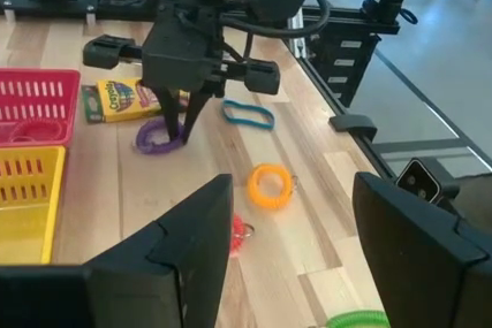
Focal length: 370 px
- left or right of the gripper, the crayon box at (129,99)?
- In the photo, the crayon box at (129,99) is found to the left of the gripper.
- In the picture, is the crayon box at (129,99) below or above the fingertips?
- The crayon box at (129,99) appears above the fingertips in the picture.
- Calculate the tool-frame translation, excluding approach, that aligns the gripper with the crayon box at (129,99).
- To line the gripper up with the crayon box at (129,99) in its own frame, it should move 16.4 centimeters left and 6.3 centimeters down.
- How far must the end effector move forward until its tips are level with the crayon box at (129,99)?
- The fingertips would come level with the crayon box at (129,99) after a forward move of 31.1 centimeters.
